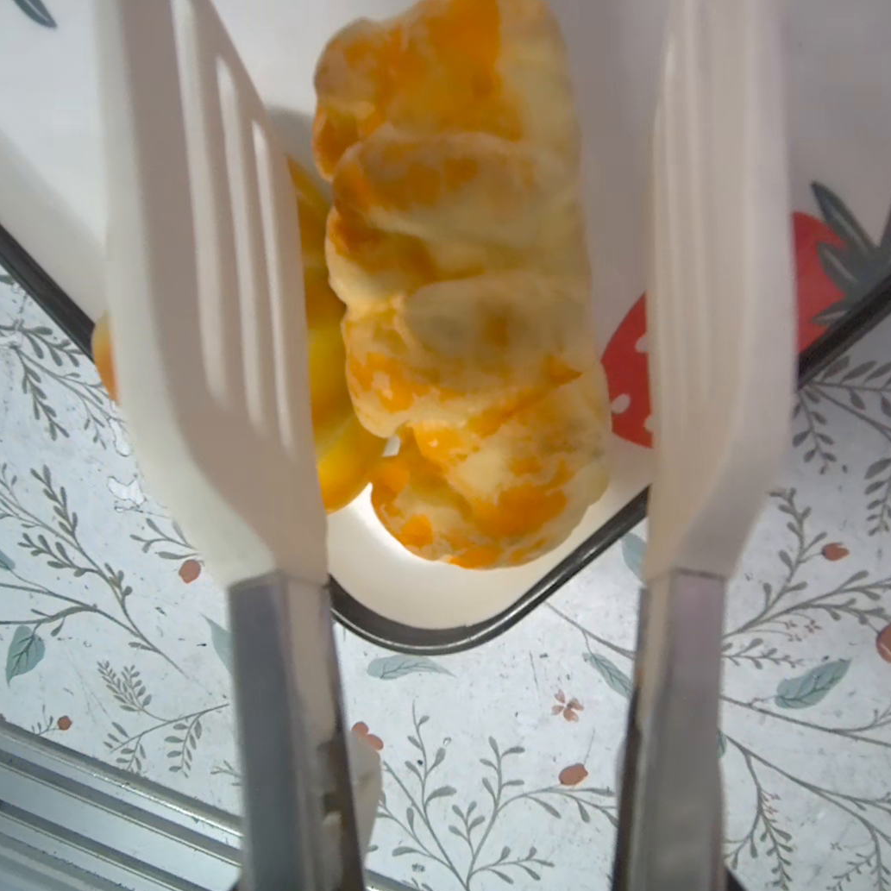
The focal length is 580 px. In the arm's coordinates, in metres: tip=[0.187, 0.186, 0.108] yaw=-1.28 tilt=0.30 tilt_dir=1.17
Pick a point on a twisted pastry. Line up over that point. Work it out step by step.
Twisted pastry: pixel (466, 293)
Spot straight below the gripper: (554, 588)
Offset right in the picture ≈ -0.013 m
Offset up in the picture ≈ 0.081 m
Picture right, in the arm's axes = (cos(yaw), sin(yaw)) = (cos(-1.28), sin(-1.28)) = (0.287, -0.958)
Picture up, in the arm's axes = (-sin(yaw), cos(yaw)) = (0.958, 0.287)
Move = offset right × picture right + offset up × picture up = -0.013 × (0.287, -0.958) + 0.081 × (0.958, 0.287) = (0.074, 0.036) m
New position = tip + move = (0.187, 0.186) + (0.074, 0.036) = (0.261, 0.222) m
Distance to move = √(0.074² + 0.036²) = 0.082 m
Lined up before the move (within 0.02 m)? 0.082 ≥ 0.02, so no
